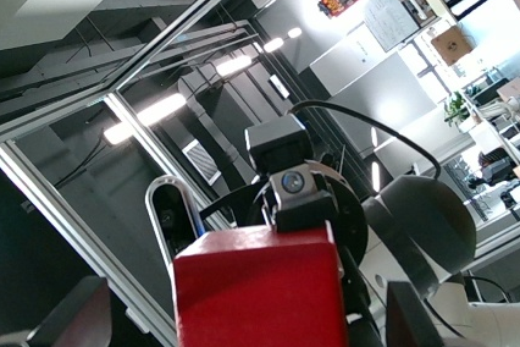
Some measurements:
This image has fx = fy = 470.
how far to the red block from the fingertips
Use centimetres. 0.5
